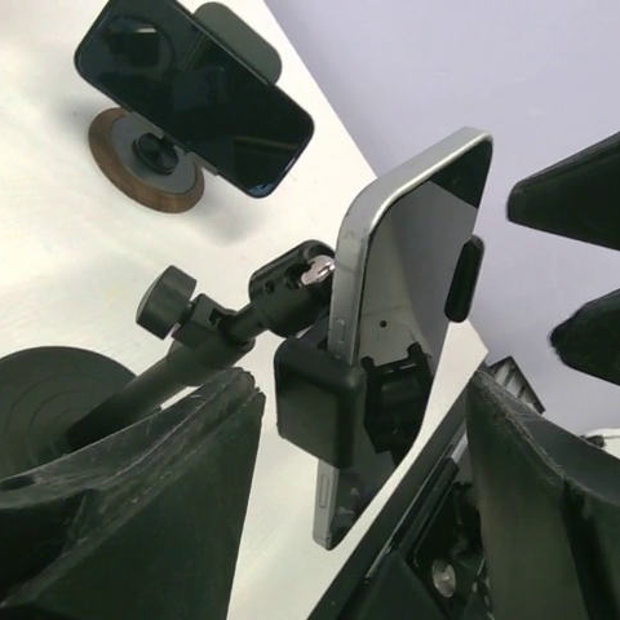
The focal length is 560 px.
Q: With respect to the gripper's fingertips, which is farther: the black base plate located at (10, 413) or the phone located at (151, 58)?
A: The phone.
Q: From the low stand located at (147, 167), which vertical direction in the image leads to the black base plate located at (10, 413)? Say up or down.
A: Down.
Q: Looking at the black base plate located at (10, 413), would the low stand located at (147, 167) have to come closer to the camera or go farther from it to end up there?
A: Closer.
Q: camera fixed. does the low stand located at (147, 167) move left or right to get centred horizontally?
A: Right.
